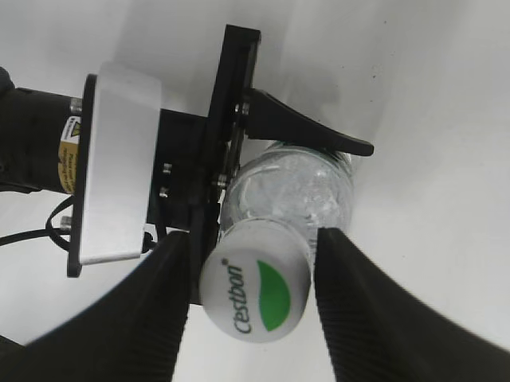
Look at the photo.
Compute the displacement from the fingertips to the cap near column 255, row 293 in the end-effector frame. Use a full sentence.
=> Along the gripper's own axes, the cap near column 255, row 293 is offset from the fingertips by 0 millimeters to the right, 0 millimeters down and 16 millimeters back.
